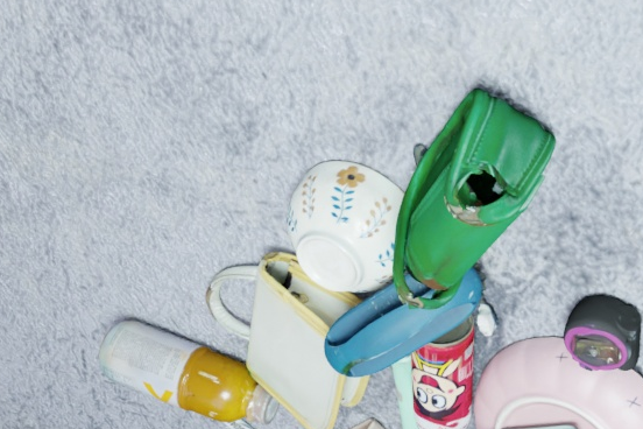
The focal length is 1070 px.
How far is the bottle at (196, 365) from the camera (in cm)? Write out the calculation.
Edge pixels: (103, 341), (274, 409)
Physical size across the view ≈ 18.8 cm
Size in the image = sqrt((274 - 103)^2 + (409 - 341)^2) = 184 px
Depth = focal length * physical size / size in the image = 1070 * 18.8 / 184 = 109.3 cm
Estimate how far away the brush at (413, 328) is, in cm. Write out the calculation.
Edge pixels: (326, 360), (478, 274)
Physical size across the view ≈ 13.4 cm
Size in the image = sqrt((478 - 326)^2 + (360 - 274)^2) = 175 px
Depth = focal length * physical size / size in the image = 1070 * 13.4 / 175 = 81.9 cm
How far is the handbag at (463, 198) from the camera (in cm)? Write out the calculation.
Edge pixels: (530, 116), (398, 296)
Physical size across the view ≈ 15.1 cm
Size in the image = sqrt((530 - 398)^2 + (296 - 116)^2) = 223 px
Depth = focal length * physical size / size in the image = 1070 * 15.1 / 223 = 72.5 cm
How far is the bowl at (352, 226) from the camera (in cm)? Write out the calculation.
Edge pixels: (343, 160), (343, 292)
Physical size across the view ≈ 10.4 cm
Size in the image = 292 - 160 = 132 px
Depth = focal length * physical size / size in the image = 1070 * 10.4 / 132 = 84.3 cm
